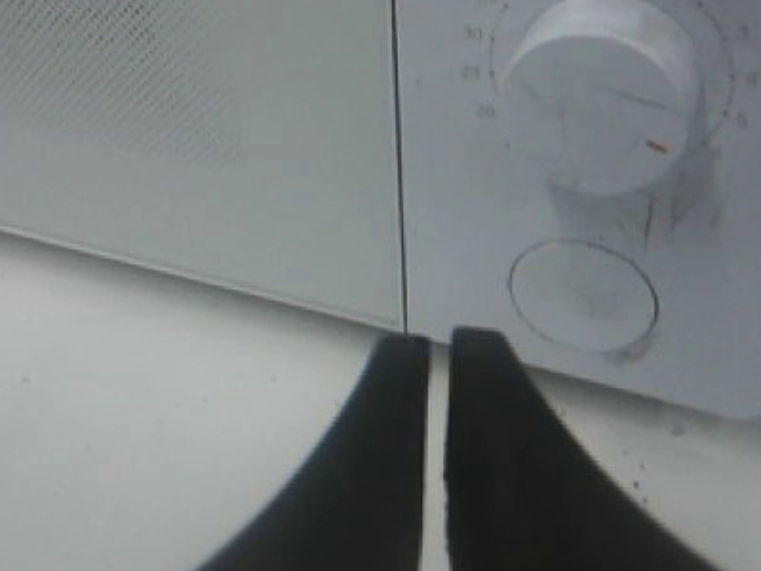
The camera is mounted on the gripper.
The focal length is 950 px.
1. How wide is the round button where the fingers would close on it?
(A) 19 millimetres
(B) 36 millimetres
B
